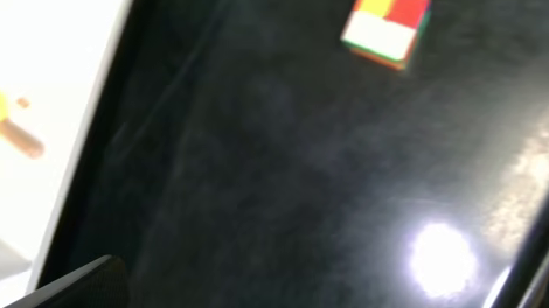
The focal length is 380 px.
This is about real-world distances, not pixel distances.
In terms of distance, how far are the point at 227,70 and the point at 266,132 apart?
7.5cm

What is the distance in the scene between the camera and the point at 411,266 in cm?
33.4

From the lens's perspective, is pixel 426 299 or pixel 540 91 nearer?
pixel 540 91

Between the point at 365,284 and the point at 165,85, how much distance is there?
283 mm

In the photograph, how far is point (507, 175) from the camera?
0.303 m

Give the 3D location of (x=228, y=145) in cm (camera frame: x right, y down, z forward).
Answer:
(-4.5, -0.9, 39.1)

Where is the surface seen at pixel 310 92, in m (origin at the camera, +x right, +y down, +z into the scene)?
(0.034, -0.058, 0.357)

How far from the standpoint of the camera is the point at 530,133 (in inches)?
11.63

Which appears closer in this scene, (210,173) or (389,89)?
(389,89)

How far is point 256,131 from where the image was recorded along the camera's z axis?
37.9 centimetres

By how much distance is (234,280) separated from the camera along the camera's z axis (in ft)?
1.308

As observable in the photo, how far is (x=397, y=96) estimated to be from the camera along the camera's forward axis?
1.082 feet

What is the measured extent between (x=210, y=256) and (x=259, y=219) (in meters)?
0.069

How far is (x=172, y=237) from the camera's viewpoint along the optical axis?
422 mm

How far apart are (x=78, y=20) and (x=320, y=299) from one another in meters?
0.329

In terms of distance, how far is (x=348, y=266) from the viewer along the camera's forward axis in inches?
13.95

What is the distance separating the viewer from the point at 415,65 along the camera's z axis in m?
0.324

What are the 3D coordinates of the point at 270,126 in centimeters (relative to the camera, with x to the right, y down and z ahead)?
(-0.3, -2.7, 37.4)

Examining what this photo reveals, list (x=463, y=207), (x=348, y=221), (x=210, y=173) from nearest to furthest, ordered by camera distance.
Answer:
1. (x=463, y=207)
2. (x=348, y=221)
3. (x=210, y=173)

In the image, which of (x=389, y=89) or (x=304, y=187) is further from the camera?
(x=304, y=187)

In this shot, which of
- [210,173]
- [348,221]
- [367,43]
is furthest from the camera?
[210,173]

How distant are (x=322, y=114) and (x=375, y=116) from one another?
49mm

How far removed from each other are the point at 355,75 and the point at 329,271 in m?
0.185
